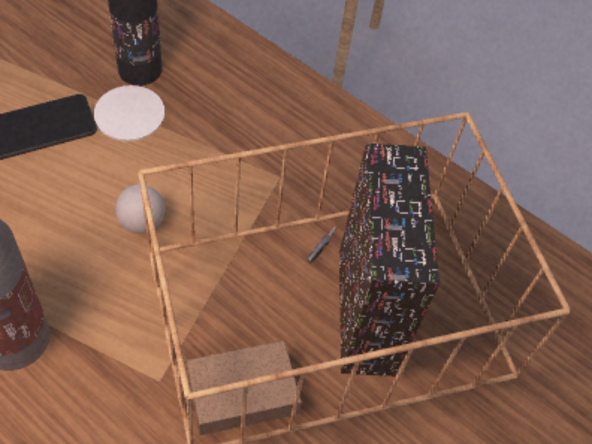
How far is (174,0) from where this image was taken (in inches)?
45.62

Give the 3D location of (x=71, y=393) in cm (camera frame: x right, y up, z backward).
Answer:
(-23.3, -17.8, -83.8)

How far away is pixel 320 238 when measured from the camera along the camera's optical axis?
3.161ft

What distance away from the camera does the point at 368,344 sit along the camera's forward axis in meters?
0.810

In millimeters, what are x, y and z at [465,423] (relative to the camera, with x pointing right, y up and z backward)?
(174, -208, -859)

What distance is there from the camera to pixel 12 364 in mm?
831

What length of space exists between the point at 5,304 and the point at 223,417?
0.776 ft

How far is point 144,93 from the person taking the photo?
41.53 inches

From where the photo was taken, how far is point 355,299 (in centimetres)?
79.8

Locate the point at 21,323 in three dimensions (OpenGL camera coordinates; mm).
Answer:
(-266, -99, -780)

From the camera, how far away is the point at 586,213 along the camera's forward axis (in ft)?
6.741

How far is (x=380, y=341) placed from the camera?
0.804 metres

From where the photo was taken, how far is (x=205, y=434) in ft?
2.710
